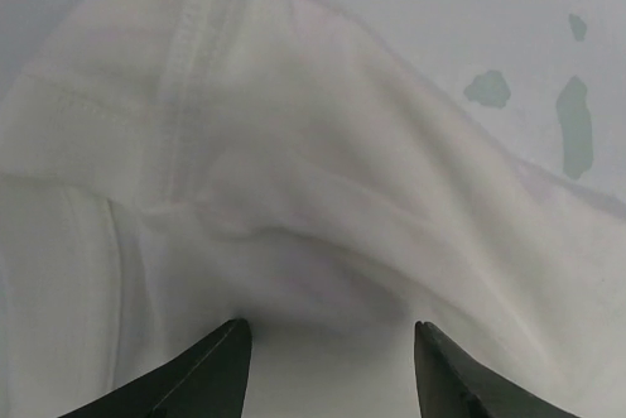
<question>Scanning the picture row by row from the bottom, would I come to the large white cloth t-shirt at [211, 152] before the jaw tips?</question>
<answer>No.</answer>
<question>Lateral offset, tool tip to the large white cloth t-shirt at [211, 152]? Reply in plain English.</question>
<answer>3.2cm to the left or so.</answer>
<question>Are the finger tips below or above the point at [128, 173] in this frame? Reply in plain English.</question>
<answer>The finger tips appear below the point at [128, 173] in the frame.</answer>
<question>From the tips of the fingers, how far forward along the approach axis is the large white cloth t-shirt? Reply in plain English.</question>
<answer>Something like 3.0cm.</answer>
